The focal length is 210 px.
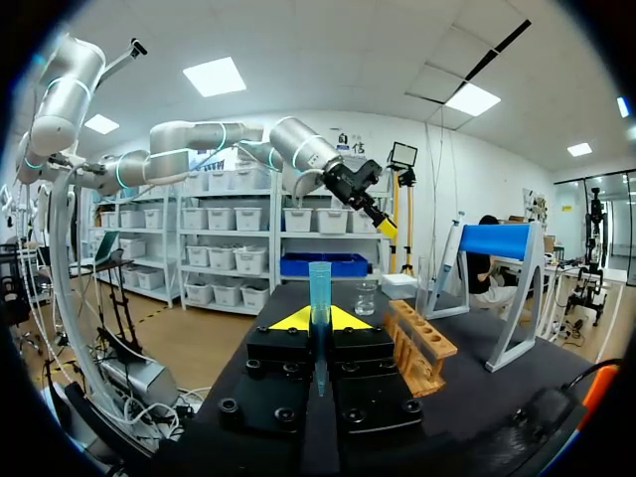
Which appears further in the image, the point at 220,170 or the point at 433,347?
the point at 220,170

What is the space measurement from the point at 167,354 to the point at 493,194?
466.3 centimetres

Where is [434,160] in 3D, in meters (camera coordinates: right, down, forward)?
(1.621, -1.030, 2.586)

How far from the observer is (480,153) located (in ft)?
8.548

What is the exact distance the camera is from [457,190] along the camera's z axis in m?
2.601

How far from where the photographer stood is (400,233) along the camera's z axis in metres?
2.511

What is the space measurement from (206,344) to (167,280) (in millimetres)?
1116

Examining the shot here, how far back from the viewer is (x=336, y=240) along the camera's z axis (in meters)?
2.573

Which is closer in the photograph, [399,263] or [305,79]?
[305,79]

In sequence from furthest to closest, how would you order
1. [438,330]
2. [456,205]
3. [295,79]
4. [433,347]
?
[456,205], [295,79], [438,330], [433,347]

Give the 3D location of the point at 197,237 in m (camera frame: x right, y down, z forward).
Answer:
(-1.674, 0.066, 2.462)

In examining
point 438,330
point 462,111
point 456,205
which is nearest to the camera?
point 438,330

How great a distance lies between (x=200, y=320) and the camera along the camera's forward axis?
1.820 metres

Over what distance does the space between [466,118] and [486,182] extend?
3.696ft

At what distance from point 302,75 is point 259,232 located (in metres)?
1.753

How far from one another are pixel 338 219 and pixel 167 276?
2122mm

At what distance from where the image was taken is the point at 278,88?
2.026m

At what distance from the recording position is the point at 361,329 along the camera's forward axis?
0.288 ft

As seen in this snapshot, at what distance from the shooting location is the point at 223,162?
2.519 meters

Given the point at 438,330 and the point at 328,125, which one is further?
the point at 328,125

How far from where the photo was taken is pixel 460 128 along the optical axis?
247.8 centimetres

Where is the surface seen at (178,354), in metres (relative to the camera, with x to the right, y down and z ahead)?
(-1.138, 0.969, 1.157)

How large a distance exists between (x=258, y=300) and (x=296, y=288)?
1403 mm
